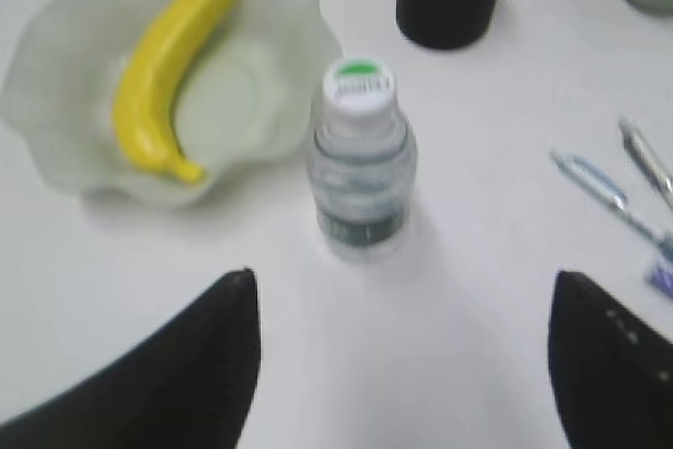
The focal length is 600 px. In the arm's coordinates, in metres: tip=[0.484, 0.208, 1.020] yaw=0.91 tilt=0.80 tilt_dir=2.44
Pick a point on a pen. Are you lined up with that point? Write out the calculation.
Pen: at (649, 162)
Spot straight below the gripper: (378, 395)
Gap right in the picture ≈ 0.186 m
Gap up in the picture ≈ 0.151 m
Picture right, in the arm's axes = (cos(yaw), sin(yaw)) = (cos(0.91), sin(0.91)) = (0.614, 0.790)
Picture up, in the arm's axes = (-sin(yaw), cos(yaw)) = (-0.790, 0.614)
Move = gap right × picture right + gap up × picture up = 0.186 × (0.614, 0.790) + 0.151 × (-0.790, 0.614) = (-0.005, 0.240) m
New position = tip + move = (0.484, 0.208) + (-0.005, 0.240) = (0.479, 0.448) m
Distance to move = √((-0.005)² + 0.240²) = 0.240 m
Lined up (within 0.02 m)? 0.240 ≥ 0.02, so no
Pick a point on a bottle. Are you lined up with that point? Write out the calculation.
Bottle: at (361, 159)
Spot straight below the gripper: (378, 395)
Gap right in the picture ≈ -0.012 m
Gap up in the picture ≈ 0.093 m
Picture right, in the arm's axes = (cos(yaw), sin(yaw)) = (cos(0.91), sin(0.91)) = (0.614, 0.790)
Picture up, in the arm's axes = (-sin(yaw), cos(yaw)) = (-0.790, 0.614)
Move = gap right × picture right + gap up × picture up = -0.012 × (0.614, 0.790) + 0.093 × (-0.790, 0.614) = (-0.081, 0.048) m
New position = tip + move = (0.484, 0.208) + (-0.081, 0.048) = (0.403, 0.256) m
Distance to move = √((-0.081)² + 0.048²) = 0.094 m
Lined up (within 0.02 m)? 0.094 ≥ 0.02, so no
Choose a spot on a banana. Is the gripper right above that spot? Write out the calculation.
Banana: at (166, 49)
Spot straight below the gripper: (378, 395)
Gap right in the picture ≈ -0.150 m
Gap up in the picture ≈ 0.219 m
Picture right, in the arm's axes = (cos(yaw), sin(yaw)) = (cos(0.91), sin(0.91)) = (0.614, 0.790)
Picture up, in the arm's axes = (-sin(yaw), cos(yaw)) = (-0.790, 0.614)
Move = gap right × picture right + gap up × picture up = -0.150 × (0.614, 0.790) + 0.219 × (-0.790, 0.614) = (-0.265, 0.016) m
New position = tip + move = (0.484, 0.208) + (-0.265, 0.016) = (0.219, 0.224) m
Distance to move = √((-0.265)² + 0.016²) = 0.265 m
Lined up (within 0.02 m)? 0.265 ≥ 0.02, so no
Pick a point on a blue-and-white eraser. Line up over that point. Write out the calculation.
Blue-and-white eraser: at (667, 277)
Spot straight below the gripper: (378, 395)
Gap right in the picture ≈ 0.179 m
Gap up in the picture ≈ 0.070 m
Picture right, in the arm's axes = (cos(yaw), sin(yaw)) = (cos(0.91), sin(0.91)) = (0.614, 0.790)
Picture up, in the arm's axes = (-sin(yaw), cos(yaw)) = (-0.790, 0.614)
Move = gap right × picture right + gap up × picture up = 0.179 × (0.614, 0.790) + 0.070 × (-0.790, 0.614) = (0.055, 0.184) m
New position = tip + move = (0.484, 0.208) + (0.055, 0.184) = (0.539, 0.392) m
Distance to move = √(0.055² + 0.184²) = 0.192 m
Lined up before the move (within 0.02 m)? 0.192 ≥ 0.02, so no
